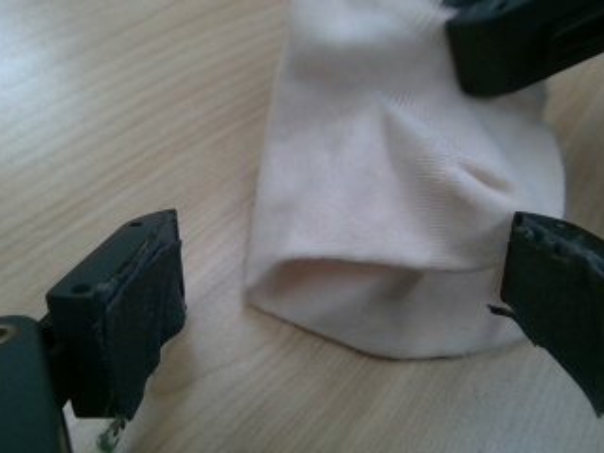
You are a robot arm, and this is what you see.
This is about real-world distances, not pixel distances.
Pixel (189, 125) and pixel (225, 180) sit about 2.8 cm from each other.
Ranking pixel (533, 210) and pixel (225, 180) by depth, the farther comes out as pixel (225, 180).
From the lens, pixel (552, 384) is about 12.1 cm away.
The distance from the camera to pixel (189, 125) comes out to 15.1 cm.
